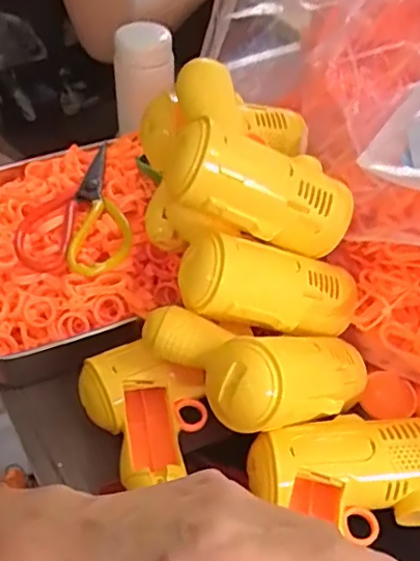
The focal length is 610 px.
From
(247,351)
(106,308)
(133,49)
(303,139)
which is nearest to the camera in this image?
(247,351)

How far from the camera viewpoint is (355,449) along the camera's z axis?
0.374 meters

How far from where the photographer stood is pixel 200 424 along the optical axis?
1.392 feet

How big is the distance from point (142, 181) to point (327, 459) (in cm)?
29.0

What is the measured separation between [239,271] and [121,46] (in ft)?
0.999

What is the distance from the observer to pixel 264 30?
561mm

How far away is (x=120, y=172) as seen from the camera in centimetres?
54.4

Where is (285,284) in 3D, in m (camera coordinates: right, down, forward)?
(0.052, 0.004, 0.428)

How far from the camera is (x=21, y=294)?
462mm

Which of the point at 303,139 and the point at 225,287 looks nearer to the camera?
the point at 225,287

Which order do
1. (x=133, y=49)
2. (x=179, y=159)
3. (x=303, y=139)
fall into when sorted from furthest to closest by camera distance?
1. (x=133, y=49)
2. (x=303, y=139)
3. (x=179, y=159)

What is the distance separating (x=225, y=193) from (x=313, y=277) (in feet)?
0.294

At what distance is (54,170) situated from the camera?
0.560 m

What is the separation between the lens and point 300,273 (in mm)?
436

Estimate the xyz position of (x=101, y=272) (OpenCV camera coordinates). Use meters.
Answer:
(-0.081, -0.005, 0.456)

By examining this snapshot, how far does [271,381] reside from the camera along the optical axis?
357 mm

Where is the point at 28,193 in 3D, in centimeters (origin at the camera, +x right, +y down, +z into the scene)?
(-15.4, -7.2, 53.0)

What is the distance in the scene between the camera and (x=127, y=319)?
1.500ft

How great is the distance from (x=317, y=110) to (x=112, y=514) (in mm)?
399

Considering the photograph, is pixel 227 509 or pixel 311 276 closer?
pixel 227 509

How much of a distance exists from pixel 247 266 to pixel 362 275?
10.0 cm

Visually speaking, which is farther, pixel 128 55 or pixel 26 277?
pixel 128 55

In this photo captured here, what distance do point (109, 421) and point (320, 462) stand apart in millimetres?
151
